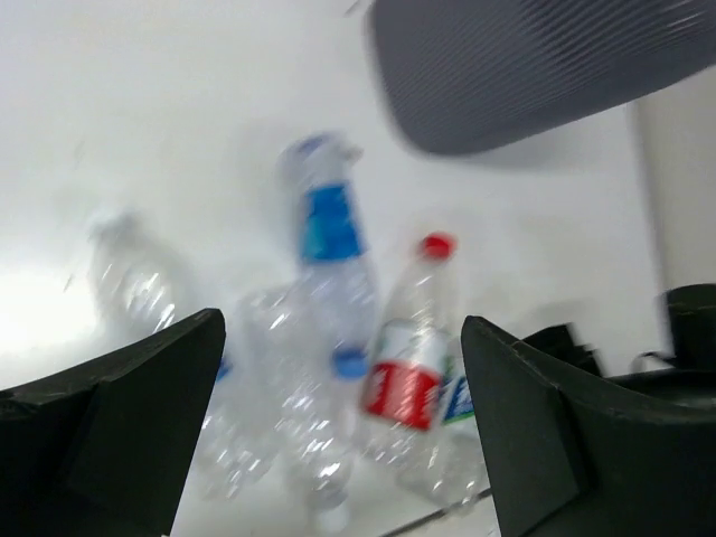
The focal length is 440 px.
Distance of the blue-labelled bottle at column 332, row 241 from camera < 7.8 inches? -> no
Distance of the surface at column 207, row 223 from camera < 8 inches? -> no
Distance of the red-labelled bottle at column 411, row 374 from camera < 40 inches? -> yes
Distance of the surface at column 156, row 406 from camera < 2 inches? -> no
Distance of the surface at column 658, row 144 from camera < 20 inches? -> no
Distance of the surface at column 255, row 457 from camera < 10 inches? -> no
